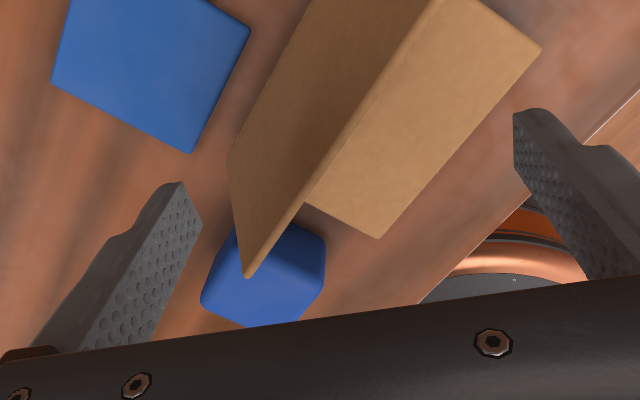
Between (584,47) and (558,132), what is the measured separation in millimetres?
137

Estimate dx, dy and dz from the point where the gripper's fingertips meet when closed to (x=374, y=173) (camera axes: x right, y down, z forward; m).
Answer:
(0.021, -0.005, 0.084)

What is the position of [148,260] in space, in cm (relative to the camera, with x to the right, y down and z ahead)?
(-4.9, 1.7, 12.7)

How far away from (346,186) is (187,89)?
10.0cm

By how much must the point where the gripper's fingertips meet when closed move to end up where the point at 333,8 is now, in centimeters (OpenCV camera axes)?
(-0.3, -6.5, 2.0)

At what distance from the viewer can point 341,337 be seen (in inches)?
2.49

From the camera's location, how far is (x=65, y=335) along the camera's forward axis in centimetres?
9.9

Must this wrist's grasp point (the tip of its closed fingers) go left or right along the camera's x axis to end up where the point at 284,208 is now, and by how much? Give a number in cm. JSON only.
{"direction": "left", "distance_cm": 2.1}

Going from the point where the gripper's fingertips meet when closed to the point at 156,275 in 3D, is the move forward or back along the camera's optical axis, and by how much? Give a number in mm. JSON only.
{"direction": "back", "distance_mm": 23}

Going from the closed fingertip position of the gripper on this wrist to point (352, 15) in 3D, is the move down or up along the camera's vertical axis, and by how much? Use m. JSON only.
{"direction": "up", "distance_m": 0.056}

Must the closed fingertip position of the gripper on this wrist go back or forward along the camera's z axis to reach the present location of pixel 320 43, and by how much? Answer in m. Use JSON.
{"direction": "forward", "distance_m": 0.022}

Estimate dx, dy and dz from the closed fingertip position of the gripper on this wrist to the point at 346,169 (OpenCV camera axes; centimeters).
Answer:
(0.6, -0.7, 8.4)

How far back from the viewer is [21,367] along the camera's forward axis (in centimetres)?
7.5

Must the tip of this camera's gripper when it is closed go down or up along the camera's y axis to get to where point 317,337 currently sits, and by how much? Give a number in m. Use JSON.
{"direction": "down", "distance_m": 0.029}

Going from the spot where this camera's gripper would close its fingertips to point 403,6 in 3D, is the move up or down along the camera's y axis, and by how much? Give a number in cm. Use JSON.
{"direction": "up", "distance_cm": 4.9}

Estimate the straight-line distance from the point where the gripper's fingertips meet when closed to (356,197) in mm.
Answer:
94

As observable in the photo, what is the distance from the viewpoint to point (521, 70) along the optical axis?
204 millimetres

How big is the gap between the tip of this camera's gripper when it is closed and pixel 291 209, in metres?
0.024

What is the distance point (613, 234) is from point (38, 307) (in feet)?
1.278

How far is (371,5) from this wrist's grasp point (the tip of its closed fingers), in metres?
0.057
